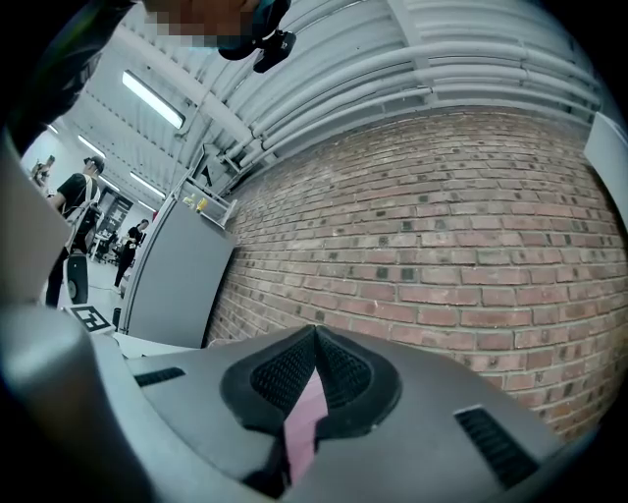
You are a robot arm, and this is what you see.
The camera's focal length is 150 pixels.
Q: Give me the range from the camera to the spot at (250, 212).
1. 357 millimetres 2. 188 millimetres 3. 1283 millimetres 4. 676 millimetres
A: 3
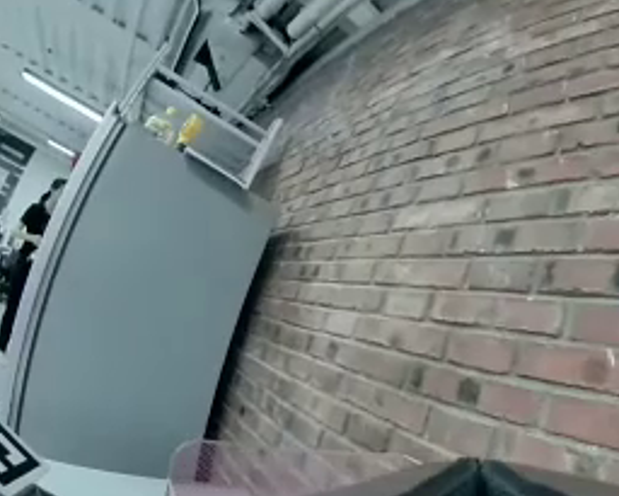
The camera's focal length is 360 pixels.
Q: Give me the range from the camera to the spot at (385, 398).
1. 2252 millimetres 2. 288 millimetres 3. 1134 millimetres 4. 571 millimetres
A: 4
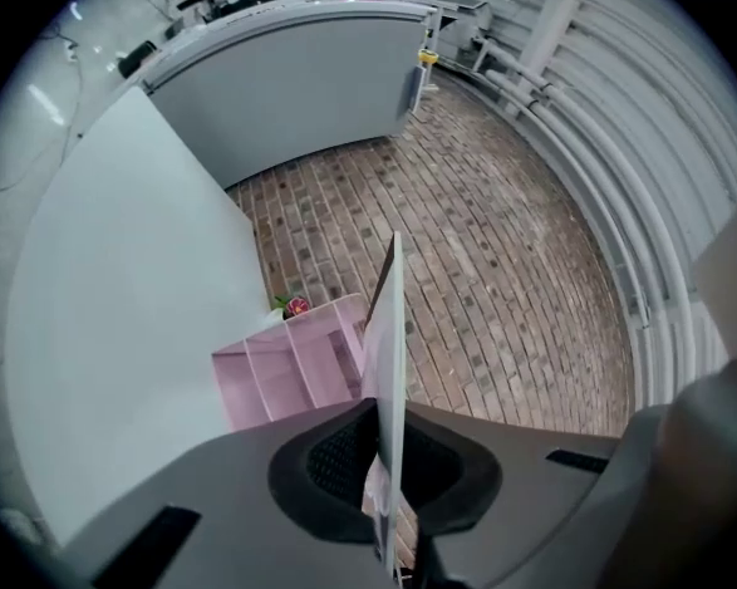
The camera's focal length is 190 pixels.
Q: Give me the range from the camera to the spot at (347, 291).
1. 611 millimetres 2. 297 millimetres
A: 1
